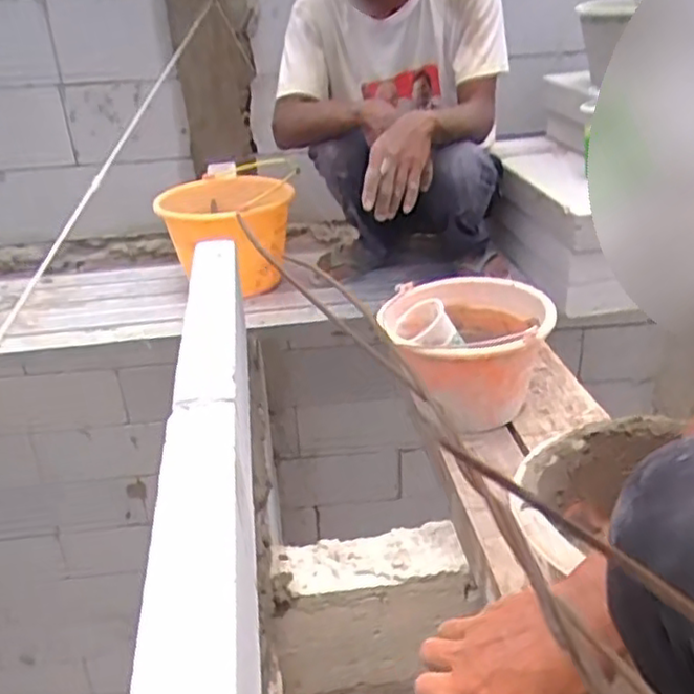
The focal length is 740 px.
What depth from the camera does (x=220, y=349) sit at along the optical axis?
4.391ft

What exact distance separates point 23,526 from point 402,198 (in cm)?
200.7

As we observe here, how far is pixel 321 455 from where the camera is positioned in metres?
2.588

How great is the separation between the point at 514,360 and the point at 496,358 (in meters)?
0.032

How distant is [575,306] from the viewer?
1.520m

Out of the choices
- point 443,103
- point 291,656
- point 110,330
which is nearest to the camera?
point 291,656

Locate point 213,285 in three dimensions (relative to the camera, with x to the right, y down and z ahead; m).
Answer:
(-0.244, -0.112, 1.357)

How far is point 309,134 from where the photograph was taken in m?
1.440

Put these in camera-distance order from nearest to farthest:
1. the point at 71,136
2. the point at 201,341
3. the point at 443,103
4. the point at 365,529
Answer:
the point at 201,341 < the point at 443,103 < the point at 71,136 < the point at 365,529

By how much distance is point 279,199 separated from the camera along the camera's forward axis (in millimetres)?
1667

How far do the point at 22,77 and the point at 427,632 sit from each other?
171.4 cm

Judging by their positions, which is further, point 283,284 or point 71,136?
point 71,136

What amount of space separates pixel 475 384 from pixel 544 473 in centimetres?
34.7

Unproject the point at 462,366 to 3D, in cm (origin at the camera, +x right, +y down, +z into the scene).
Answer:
(15.9, 2.6, 101.3)

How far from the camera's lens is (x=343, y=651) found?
974mm

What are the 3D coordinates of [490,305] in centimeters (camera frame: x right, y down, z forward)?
(23.1, -6.7, 119.2)

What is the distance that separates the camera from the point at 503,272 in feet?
5.705

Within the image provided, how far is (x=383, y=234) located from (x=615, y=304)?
51.9cm

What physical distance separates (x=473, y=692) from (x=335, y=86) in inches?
51.74

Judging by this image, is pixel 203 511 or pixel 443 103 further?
pixel 443 103

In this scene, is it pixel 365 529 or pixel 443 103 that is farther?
pixel 365 529

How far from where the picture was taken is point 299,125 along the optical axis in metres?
1.439

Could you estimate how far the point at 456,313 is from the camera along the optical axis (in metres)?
1.212
